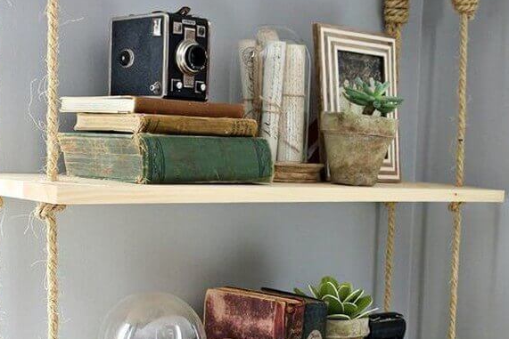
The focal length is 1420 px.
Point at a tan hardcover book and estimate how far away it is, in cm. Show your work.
Pixel: (149, 105)
Opposite edges: (61, 101), (244, 111)
Span in the image = √((244 − 61)² + (111 − 101)²) = 183 px
Physical span ≈ 19.0 cm
Distance = focal length × physical span ÷ span in the image = 1420 × 19.0 ÷ 183 = 147.4 cm
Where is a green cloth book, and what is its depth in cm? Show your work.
Pixel: (167, 158)
Opposite edges: (63, 155), (272, 162)
Span in the image = √((272 − 63)² + (162 − 155)²) = 209 px
Physical span ≈ 21.5 cm
Distance = focal length × physical span ÷ span in the image = 1420 × 21.5 ÷ 209 = 146.1 cm
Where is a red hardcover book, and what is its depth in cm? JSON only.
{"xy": [264, 333], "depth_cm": 163.7}
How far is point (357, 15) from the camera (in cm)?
190.7
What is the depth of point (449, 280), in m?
2.021
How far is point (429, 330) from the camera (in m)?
2.065
